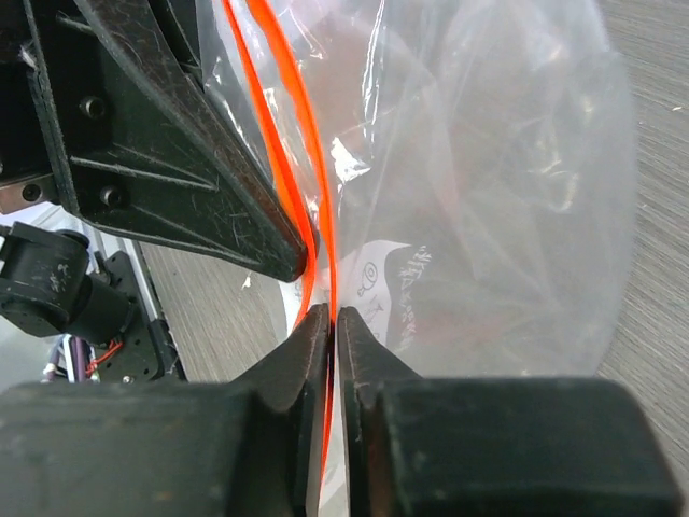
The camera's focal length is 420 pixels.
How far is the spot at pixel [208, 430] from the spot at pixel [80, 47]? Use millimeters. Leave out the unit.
131

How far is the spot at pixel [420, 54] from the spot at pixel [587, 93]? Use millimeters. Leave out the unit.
165

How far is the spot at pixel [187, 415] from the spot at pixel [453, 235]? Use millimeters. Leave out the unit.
362

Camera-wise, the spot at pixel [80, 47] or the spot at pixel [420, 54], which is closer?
spot at pixel [80, 47]

